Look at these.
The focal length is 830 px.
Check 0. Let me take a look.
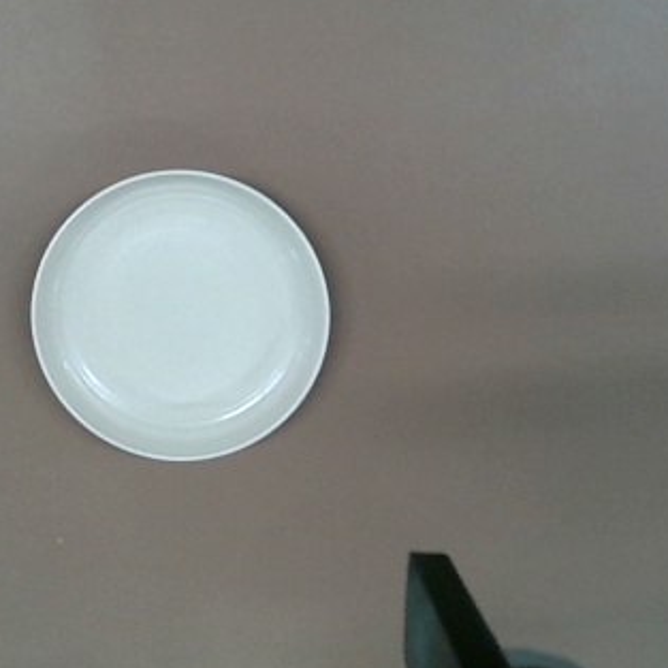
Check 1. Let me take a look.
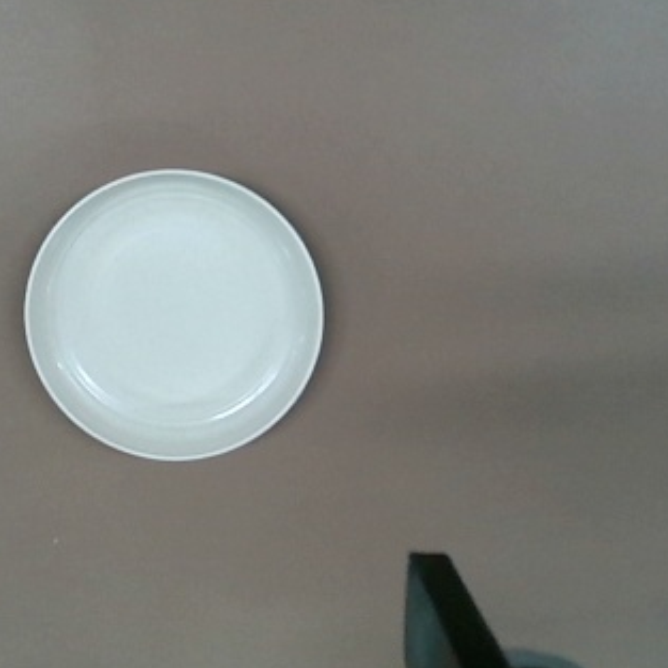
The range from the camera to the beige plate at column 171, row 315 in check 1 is 0.57 m.
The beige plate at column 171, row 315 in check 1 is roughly 0.20 m across.
